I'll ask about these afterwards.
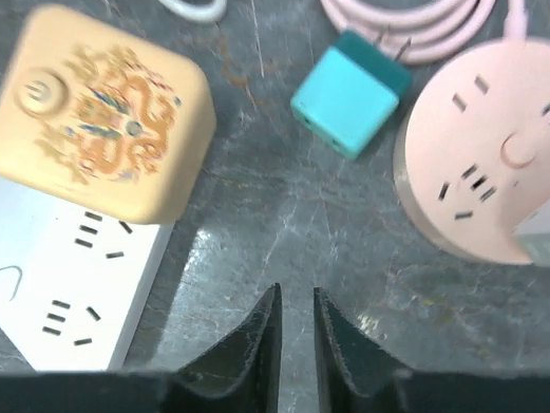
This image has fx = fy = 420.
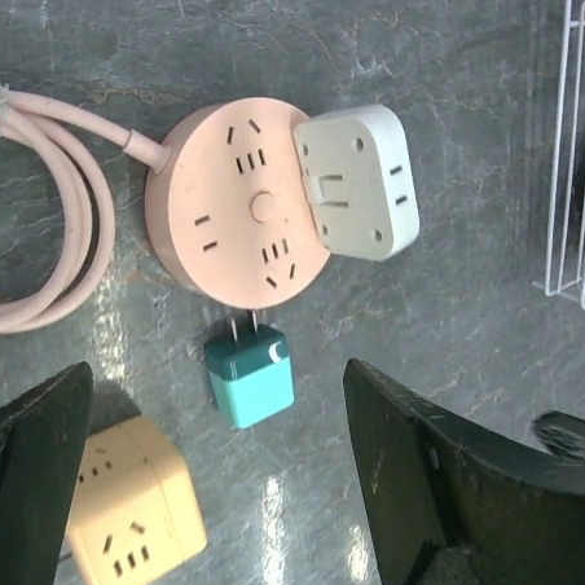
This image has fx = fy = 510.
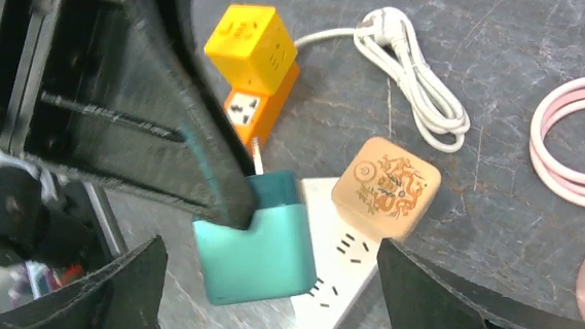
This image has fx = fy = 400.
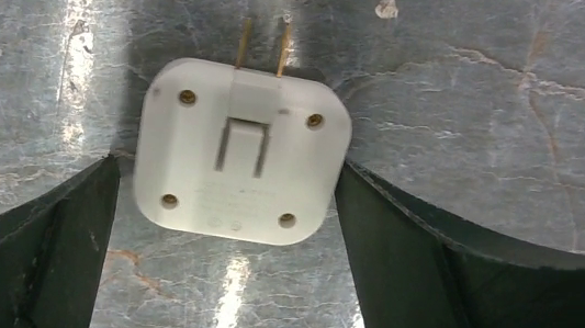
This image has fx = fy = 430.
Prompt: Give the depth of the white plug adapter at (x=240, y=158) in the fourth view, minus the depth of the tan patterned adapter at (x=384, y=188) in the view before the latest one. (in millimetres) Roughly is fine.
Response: -129 millimeters

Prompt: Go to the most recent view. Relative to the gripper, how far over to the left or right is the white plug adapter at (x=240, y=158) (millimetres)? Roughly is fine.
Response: Right by 5 millimeters

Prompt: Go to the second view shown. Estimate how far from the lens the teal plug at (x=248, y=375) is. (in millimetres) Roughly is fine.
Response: 266 millimeters

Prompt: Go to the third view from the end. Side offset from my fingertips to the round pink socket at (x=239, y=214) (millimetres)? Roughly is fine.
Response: Right by 10 millimeters

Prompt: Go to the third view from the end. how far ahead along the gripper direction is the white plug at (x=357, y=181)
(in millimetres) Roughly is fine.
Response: 99 millimeters

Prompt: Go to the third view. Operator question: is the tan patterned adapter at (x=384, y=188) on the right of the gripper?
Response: Yes

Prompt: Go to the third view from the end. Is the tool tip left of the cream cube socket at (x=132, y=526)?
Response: No

